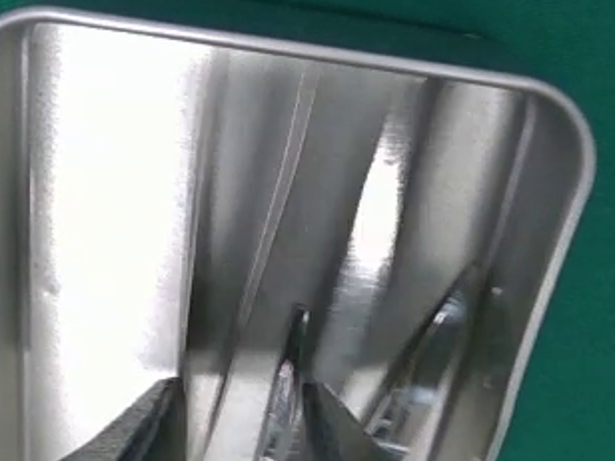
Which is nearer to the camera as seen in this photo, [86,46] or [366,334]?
[86,46]

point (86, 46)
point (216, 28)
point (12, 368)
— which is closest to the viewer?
point (216, 28)

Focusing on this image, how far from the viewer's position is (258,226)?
0.477 ft

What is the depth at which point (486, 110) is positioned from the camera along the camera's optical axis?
0.137 m

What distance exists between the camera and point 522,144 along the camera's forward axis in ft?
0.458

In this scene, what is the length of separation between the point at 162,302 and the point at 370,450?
0.204 feet

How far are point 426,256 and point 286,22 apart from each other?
5.3 cm

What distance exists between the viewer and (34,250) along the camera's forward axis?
0.145 m

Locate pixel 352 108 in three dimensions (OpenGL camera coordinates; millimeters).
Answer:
(7, 20, -136)

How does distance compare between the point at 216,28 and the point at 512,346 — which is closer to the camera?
the point at 216,28

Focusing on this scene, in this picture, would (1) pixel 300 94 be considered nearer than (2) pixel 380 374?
Yes

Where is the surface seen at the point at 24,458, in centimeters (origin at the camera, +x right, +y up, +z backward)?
(-6.2, -5.0, -16.6)

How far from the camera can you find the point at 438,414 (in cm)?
16.3

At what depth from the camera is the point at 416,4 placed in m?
0.129

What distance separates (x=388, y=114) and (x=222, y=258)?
40 millimetres

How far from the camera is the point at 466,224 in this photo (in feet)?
0.477

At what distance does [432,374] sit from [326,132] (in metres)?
0.055

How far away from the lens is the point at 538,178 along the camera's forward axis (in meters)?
0.136

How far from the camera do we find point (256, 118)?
0.451ft

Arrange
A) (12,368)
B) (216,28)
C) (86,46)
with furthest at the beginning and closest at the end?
(12,368)
(86,46)
(216,28)

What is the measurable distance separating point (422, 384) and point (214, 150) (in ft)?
0.209

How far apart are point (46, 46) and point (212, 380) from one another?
0.072 meters

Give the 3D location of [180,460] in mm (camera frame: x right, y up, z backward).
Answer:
(-23, -41, -137)
